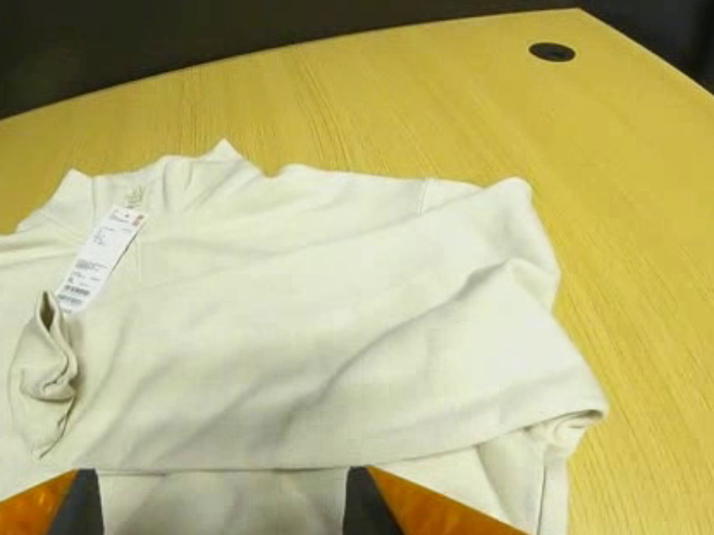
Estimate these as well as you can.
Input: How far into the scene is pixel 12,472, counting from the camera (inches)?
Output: It's roughly 10 in from the lens.
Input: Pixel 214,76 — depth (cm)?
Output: The camera is 62 cm from pixel 214,76.
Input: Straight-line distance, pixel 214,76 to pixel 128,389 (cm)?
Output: Roughly 48 cm in a straight line.
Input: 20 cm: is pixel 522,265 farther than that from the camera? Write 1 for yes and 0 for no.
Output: 1
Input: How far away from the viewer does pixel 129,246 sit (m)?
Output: 0.40 m from the camera.
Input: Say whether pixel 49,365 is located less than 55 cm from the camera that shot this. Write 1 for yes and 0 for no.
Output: 1
